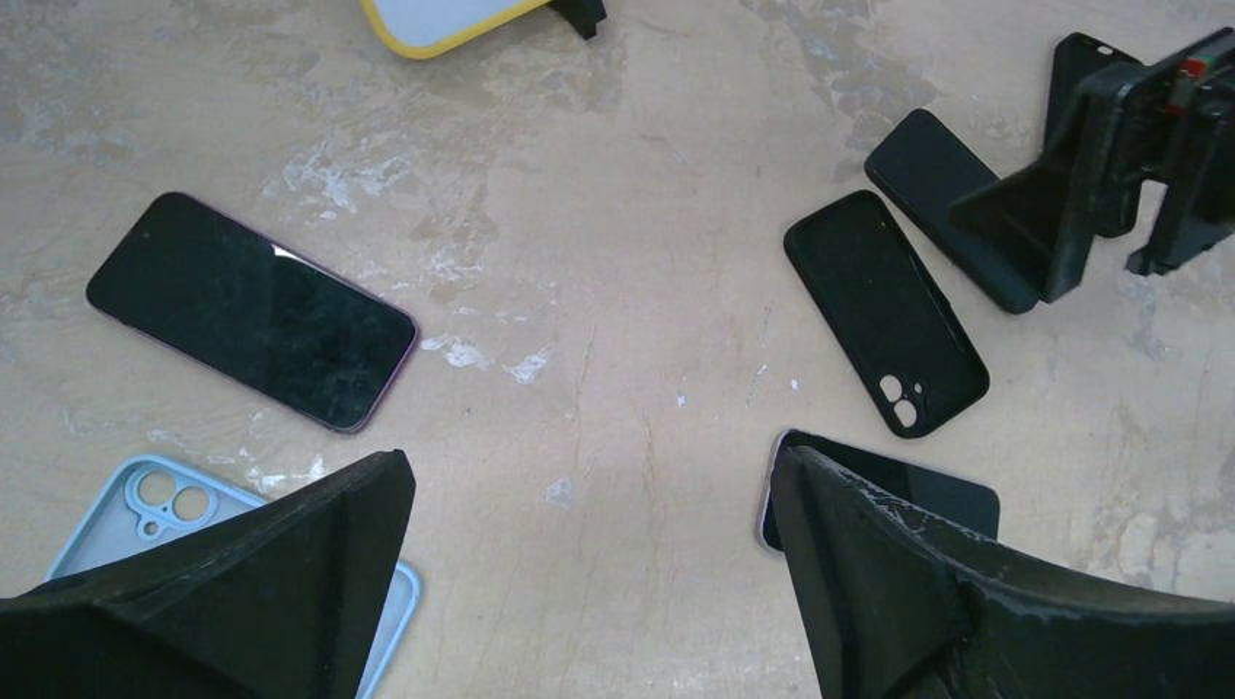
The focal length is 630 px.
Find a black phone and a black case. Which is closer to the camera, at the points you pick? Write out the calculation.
Black phone: at (198, 283), depth ≈ 31.0 cm
Black case: at (877, 294), depth ≈ 39.2 cm
Depths: 31.0 < 39.2
Answer: black phone
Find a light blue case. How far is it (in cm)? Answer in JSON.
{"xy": [125, 524], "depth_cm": 28.6}
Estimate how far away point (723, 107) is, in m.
0.400
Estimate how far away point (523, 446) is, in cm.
33.4
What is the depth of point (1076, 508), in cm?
39.5
